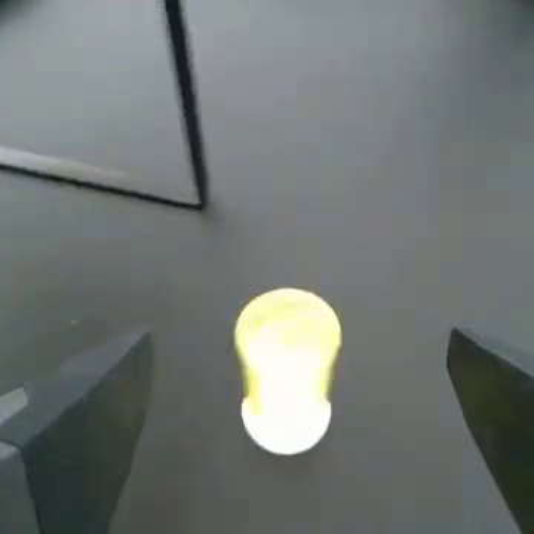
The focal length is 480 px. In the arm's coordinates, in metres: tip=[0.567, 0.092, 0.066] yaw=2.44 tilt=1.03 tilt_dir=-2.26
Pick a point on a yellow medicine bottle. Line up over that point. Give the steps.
Yellow medicine bottle: pixel (285, 344)
Going straight down, the gripper lands at: (297, 356)
Offset right in the image ≈ -0.003 m
Offset up in the image ≈ 0.002 m
Image right, in the arm's axes = (cos(yaw), sin(yaw)) = (cos(2.44), sin(2.44)) = (-0.764, 0.645)
Image up, in the arm's axes = (-sin(yaw), cos(yaw)) = (-0.645, -0.764)
Move = offset right × image right + offset up × image up = -0.003 × (-0.764, 0.645) + 0.002 × (-0.645, -0.764) = (0.001, -0.003) m
Goal = tip + move = (0.567, 0.092) + (0.001, -0.003) = (0.568, 0.089) m
Distance to move = √(0.001² + (-0.003)²) = 0.003 m
Lined up before moving (within 0.02 m)? 0.003 < 0.02, so yes
